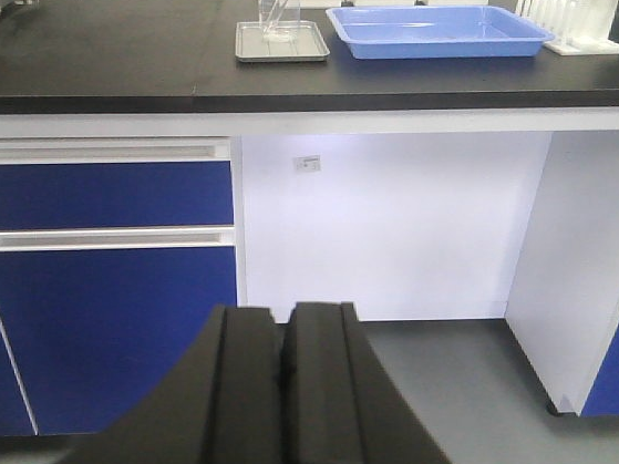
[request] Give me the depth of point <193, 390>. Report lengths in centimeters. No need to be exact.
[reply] about 9 centimeters
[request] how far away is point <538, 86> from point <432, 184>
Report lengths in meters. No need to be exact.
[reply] about 0.48 meters
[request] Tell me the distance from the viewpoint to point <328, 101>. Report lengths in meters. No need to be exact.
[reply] about 0.70 meters
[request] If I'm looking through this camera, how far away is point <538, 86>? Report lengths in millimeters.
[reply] about 735 millimeters
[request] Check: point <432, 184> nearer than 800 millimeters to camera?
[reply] nope
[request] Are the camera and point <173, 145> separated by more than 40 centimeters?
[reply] yep
